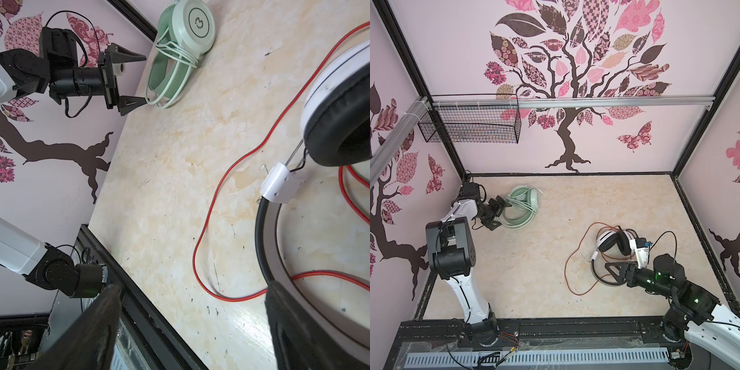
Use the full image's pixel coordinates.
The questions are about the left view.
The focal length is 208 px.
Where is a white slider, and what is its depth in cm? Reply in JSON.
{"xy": [278, 185], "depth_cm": 18.8}
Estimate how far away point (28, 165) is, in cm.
63.0
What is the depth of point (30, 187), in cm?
63.8
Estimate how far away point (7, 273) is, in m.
0.622
